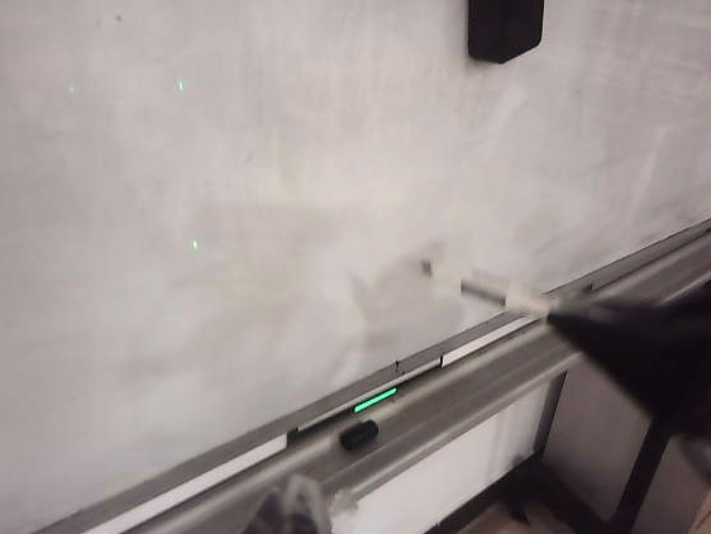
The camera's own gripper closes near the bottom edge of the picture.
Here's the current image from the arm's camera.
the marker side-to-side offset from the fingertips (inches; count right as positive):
4
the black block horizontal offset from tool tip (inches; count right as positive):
5
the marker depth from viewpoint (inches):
14
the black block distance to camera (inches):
15
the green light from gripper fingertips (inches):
17
